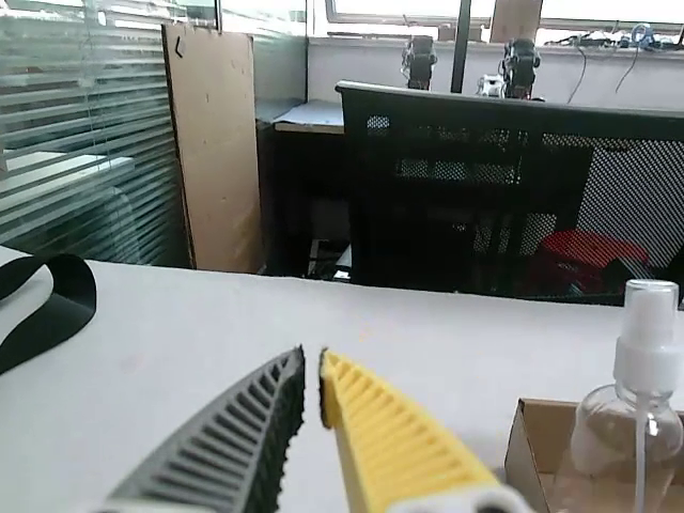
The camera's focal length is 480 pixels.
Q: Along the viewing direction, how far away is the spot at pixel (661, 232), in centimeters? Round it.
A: 64 cm.
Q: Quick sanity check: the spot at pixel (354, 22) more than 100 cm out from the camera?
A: Yep.
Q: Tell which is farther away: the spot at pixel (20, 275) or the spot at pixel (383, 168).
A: The spot at pixel (383, 168).
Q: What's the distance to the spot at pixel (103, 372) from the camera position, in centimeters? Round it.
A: 35 cm.
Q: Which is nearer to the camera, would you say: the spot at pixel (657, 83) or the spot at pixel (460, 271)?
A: The spot at pixel (460, 271).
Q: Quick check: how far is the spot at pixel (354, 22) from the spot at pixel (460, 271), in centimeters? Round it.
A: 145 cm.
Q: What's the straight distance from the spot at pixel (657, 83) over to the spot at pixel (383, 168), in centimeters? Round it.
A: 160 cm.
